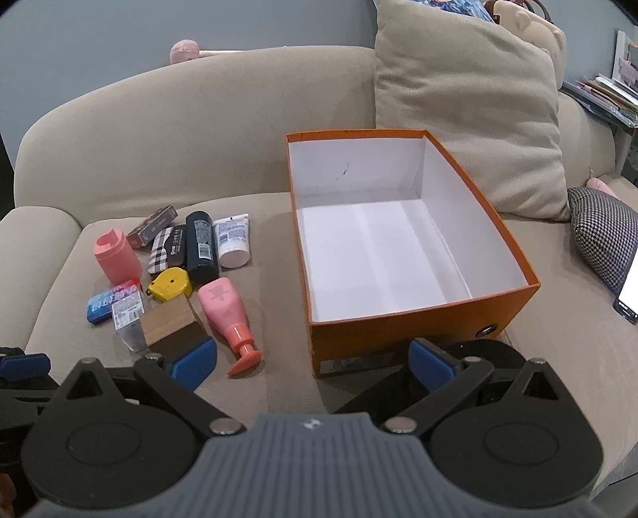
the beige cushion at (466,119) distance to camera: 41.5 cm
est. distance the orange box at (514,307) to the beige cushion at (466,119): 34.8 cm
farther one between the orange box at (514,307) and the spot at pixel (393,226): the spot at pixel (393,226)
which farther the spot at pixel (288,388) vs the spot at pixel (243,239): the spot at pixel (243,239)
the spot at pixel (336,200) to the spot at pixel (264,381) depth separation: 18.0 cm
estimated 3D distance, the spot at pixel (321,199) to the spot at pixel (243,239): 14.7 cm
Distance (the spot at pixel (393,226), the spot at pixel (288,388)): 26.5 cm
